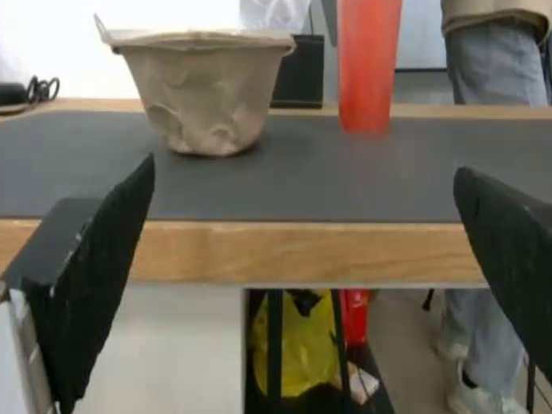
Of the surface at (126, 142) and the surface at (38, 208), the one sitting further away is the surface at (126, 142).
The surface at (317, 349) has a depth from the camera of 115 cm.
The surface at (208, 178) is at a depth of 26 cm.
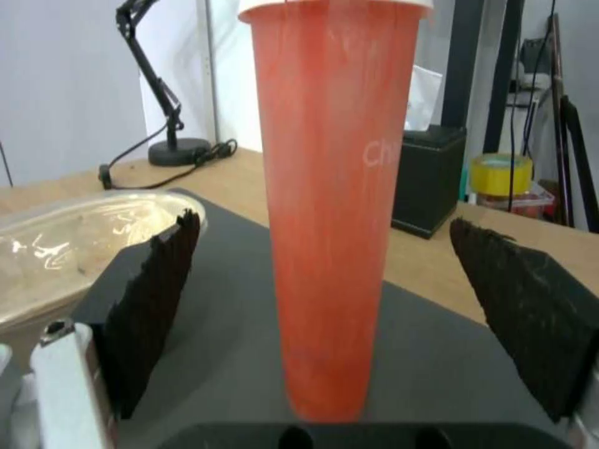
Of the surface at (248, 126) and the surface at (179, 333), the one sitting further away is the surface at (248, 126).
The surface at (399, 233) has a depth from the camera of 41 cm.
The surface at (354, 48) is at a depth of 11 cm.
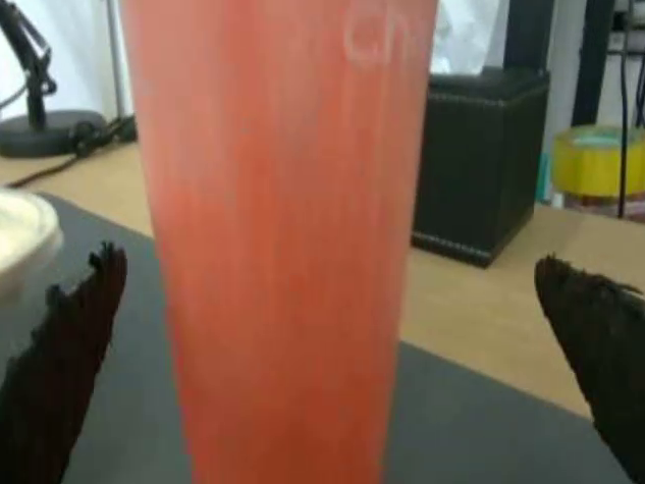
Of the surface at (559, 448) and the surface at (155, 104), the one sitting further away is the surface at (559, 448).
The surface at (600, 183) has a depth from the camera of 64 cm.
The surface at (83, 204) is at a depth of 48 cm.
